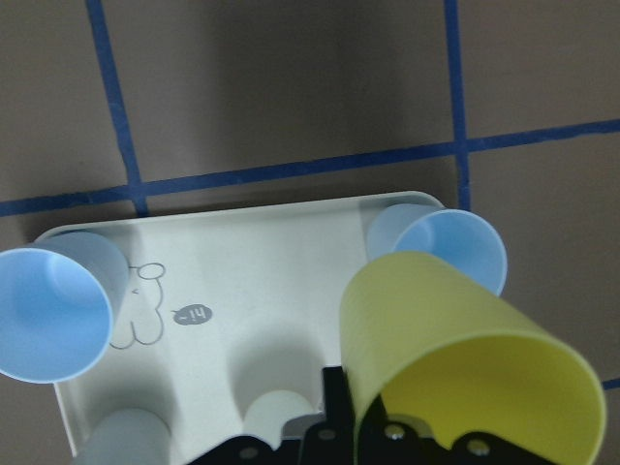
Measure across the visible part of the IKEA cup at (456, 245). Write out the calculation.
Physical size ≈ 9.5 cm
Edge pixels: (372, 222), (506, 259)
Size in pixels = √((506 − 372)² + (259 − 222)²) = 139 px
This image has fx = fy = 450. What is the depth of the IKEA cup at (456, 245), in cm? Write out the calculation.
Depth = focal length × physical size / size in pixels = 450 × 9.5 / 139 = 30.8 cm
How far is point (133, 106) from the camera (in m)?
0.30
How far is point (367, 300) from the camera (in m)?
0.17
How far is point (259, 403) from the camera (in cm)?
35.0
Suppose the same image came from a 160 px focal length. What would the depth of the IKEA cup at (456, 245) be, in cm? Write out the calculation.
Depth = focal length × physical size / size in pixels = 160 × 9.5 / 139 = 10.9 cm
